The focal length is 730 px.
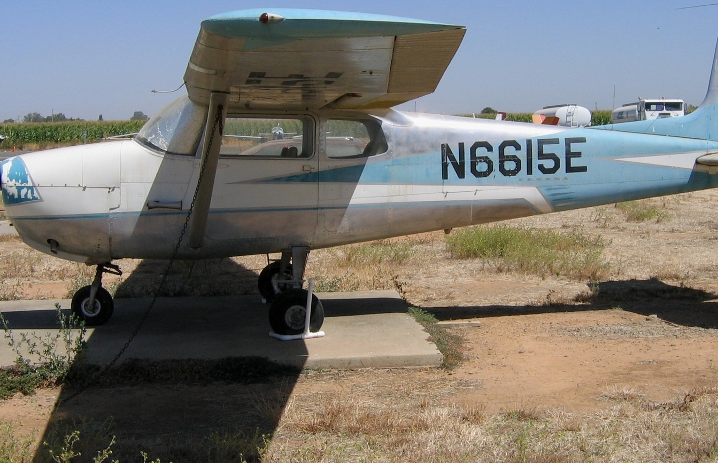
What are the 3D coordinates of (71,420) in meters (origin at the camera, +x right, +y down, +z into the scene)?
(-1.96, 1.28, 5.20)

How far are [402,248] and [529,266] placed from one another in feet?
7.75

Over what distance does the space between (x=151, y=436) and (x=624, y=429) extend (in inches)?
122

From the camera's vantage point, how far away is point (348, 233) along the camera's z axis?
709 cm

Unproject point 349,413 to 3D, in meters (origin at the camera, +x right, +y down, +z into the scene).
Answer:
(-0.06, 1.24, 5.08)

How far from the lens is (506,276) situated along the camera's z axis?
9.88m

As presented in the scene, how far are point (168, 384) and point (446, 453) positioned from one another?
2531 mm

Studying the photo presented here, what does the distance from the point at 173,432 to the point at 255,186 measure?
2.55 meters

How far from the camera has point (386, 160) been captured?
7.09 meters

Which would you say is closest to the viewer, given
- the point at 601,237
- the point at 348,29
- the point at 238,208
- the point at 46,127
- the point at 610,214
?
the point at 348,29

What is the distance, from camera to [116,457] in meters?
4.53

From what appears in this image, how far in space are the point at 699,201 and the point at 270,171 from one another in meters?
15.1

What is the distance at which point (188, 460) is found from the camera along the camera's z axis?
4463 millimetres

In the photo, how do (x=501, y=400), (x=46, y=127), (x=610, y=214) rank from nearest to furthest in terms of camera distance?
1. (x=501, y=400)
2. (x=610, y=214)
3. (x=46, y=127)

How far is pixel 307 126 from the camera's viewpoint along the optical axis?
6882 millimetres

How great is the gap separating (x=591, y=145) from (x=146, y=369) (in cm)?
477

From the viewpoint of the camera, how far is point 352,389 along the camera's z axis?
5.78 metres

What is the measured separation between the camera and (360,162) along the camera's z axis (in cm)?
701

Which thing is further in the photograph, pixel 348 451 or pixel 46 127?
pixel 46 127

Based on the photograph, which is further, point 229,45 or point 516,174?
point 516,174

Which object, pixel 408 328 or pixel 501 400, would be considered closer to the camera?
pixel 501 400

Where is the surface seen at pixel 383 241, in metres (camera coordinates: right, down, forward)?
(0.43, 0.16, 12.80)

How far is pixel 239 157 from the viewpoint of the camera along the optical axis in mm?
6817
